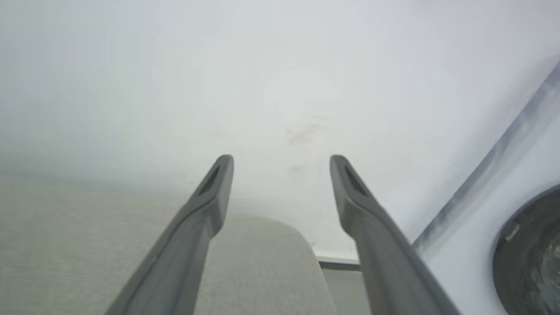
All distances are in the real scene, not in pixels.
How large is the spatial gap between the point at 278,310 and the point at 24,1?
616mm

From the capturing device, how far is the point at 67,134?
1.567ft

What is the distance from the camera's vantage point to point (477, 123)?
60.0 cm

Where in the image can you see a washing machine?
(549, 250)

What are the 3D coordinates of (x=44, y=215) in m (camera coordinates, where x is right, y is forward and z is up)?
(-0.308, 0.306, -0.076)

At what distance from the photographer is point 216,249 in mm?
357

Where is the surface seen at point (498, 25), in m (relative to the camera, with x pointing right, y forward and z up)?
(0.463, 0.486, 0.278)

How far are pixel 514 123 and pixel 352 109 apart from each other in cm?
41.9

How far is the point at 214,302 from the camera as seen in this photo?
0.957 feet

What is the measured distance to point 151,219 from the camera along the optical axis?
365 millimetres

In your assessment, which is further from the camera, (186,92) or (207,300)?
(186,92)

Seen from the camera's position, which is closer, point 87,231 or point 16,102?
point 87,231

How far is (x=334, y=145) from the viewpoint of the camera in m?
0.576

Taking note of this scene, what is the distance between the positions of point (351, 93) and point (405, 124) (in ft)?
0.542

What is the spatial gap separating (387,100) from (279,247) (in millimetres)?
389

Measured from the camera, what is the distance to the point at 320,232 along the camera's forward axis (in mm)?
710

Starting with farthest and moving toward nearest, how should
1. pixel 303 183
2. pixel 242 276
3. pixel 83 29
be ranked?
pixel 303 183, pixel 83 29, pixel 242 276

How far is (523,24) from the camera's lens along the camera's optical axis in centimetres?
48.8
